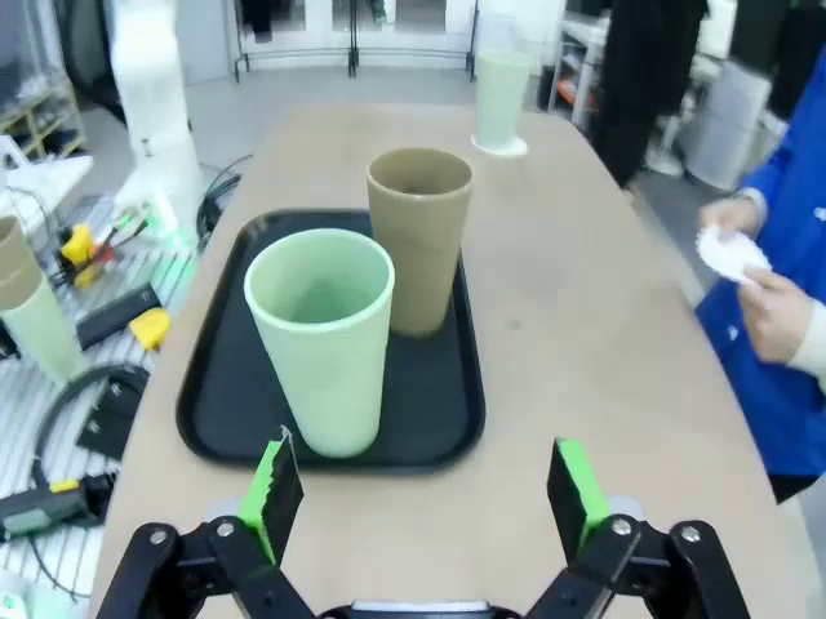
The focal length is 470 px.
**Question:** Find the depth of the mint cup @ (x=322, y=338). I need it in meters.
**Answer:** 0.240

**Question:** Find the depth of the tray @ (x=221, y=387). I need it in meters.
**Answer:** 0.392

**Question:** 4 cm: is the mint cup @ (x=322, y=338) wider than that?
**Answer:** yep

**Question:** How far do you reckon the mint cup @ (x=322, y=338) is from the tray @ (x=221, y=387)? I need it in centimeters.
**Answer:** 20.3

